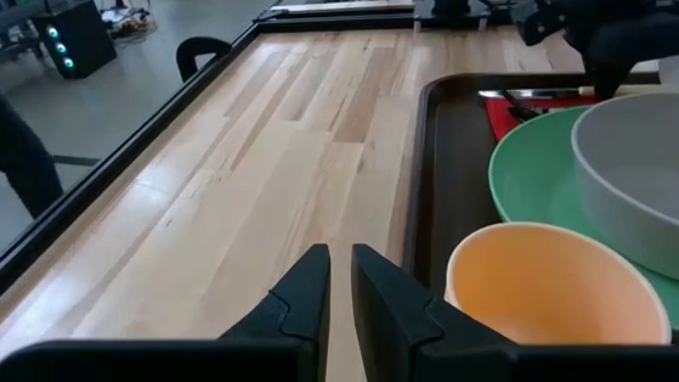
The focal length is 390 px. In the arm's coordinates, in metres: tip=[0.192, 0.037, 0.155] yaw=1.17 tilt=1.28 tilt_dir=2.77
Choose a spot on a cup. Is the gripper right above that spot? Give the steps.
Cup: at (542, 284)
Going straight down, the gripper lands: below the image
Offset right in the image ≈ 0.111 m
Offset up in the image ≈ 0.071 m
Image right, in the arm's axes = (cos(yaw), sin(yaw)) = (cos(1.17), sin(1.17)) = (0.390, 0.921)
Image up, in the arm's axes = (-sin(yaw), cos(yaw)) = (-0.921, 0.390)
Move = offset right × image right + offset up × image up = 0.111 × (0.390, 0.921) + 0.071 × (-0.921, 0.390) = (-0.022, 0.130) m
Goal = tip + move = (0.192, 0.037) + (-0.022, 0.130) = (0.170, 0.167) m
Length of the move = √((-0.022)² + 0.130²) = 0.132 m
Lined up (within 0.02 m)? 0.132 ≥ 0.02, so no
